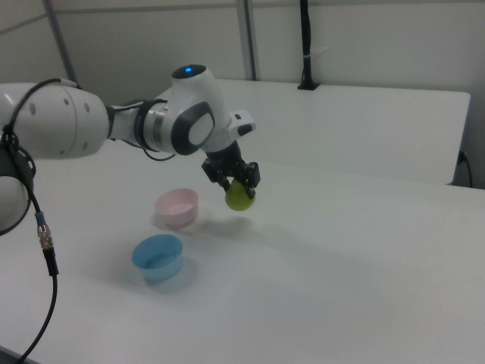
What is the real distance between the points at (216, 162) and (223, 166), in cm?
1.9
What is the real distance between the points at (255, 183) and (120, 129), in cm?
32.8
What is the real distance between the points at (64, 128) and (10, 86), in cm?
8.5
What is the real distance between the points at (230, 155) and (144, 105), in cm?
21.4
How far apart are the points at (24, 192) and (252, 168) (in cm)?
54.5
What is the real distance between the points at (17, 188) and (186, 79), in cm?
40.7
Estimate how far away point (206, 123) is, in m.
0.877
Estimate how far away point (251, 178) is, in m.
1.036
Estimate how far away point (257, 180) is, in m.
1.058
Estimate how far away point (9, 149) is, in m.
0.565
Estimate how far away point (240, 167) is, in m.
1.026
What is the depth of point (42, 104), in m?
0.613
